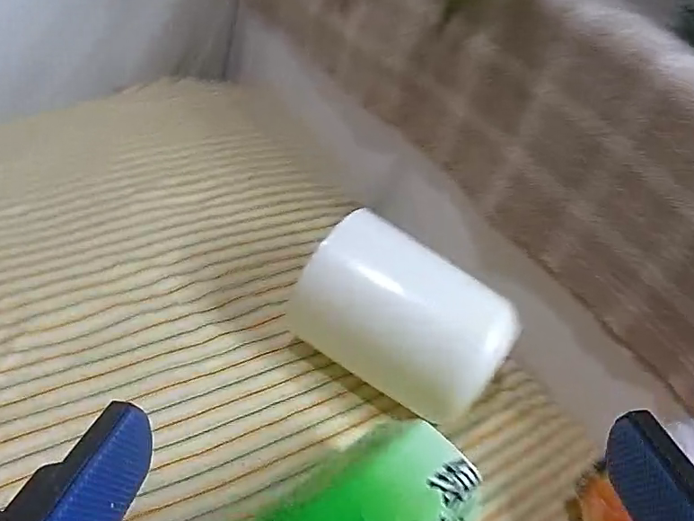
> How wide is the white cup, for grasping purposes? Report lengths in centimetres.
roughly 6.7 centimeters
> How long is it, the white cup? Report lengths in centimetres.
roughly 9.6 centimeters
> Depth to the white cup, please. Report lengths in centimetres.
roughly 24.0 centimeters
